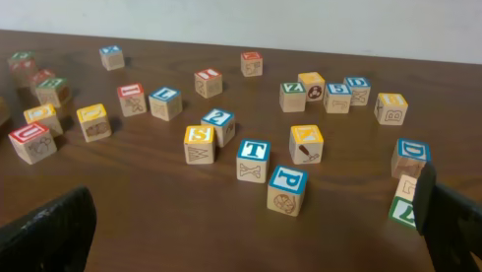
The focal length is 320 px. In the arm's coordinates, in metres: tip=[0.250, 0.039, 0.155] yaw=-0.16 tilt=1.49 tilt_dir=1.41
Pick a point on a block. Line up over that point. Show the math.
Block: pixel (289, 178)
Spot straight below the gripper: below the picture
Error right in the picture ~ 0.031 m
Error up in the picture ~ 0.148 m
Picture right, in the arm's axes = (cos(yaw), sin(yaw)) = (cos(-0.16), sin(-0.16)) = (0.987, -0.159)
Picture up, in the arm's axes = (-sin(yaw), cos(yaw)) = (0.159, 0.987)
Move = error right * picture right + error up * picture up = 0.031 * (0.987, -0.159) + 0.148 * (0.159, 0.987) = (0.054, 0.141) m
Goal = tip + move = (0.250, 0.039) + (0.054, 0.141) = (0.304, 0.180) m
Length of the move = sqrt(0.054**2 + 0.141**2) = 0.151 m
Lined up to begin with (within 0.02 m)? 0.151 >= 0.02, so no
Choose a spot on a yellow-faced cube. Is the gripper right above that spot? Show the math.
Yellow-faced cube: pixel (92, 114)
Spot straight below the gripper: below the picture
Error right in the picture ~ -0.186 m
Error up in the picture ~ 0.245 m
Picture right, in the arm's axes = (cos(yaw), sin(yaw)) = (cos(-0.16), sin(-0.16)) = (0.987, -0.159)
Picture up, in the arm's axes = (-sin(yaw), cos(yaw)) = (0.159, 0.987)
Move = error right * picture right + error up * picture up = -0.186 * (0.987, -0.159) + 0.245 * (0.159, 0.987) = (-0.145, 0.271) m
Goal = tip + move = (0.250, 0.039) + (-0.145, 0.271) = (0.105, 0.310) m
Length of the move = sqrt((-0.145)**2 + 0.271**2) = 0.307 m
Lined up (within 0.02 m)? 0.307 >= 0.02, so no
